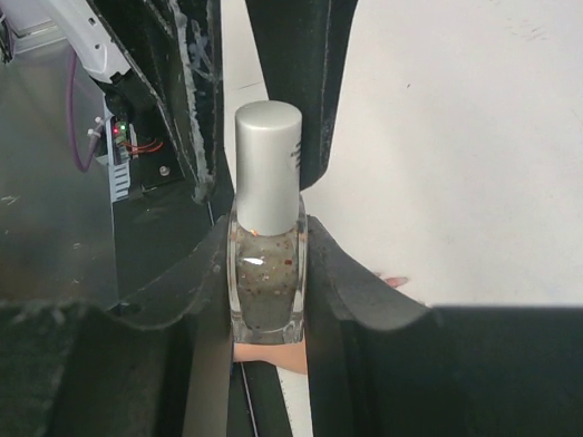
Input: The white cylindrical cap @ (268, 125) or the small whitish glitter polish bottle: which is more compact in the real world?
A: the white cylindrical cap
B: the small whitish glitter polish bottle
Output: A
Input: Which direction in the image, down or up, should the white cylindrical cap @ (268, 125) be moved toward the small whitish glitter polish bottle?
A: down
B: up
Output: A
